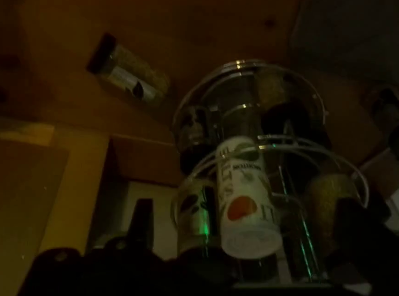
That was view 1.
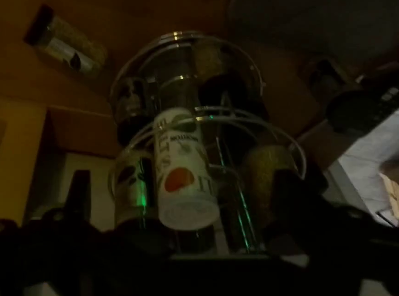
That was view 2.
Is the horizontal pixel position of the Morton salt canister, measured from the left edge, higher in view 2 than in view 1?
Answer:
no
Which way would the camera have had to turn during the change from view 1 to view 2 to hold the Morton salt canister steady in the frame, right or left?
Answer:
left
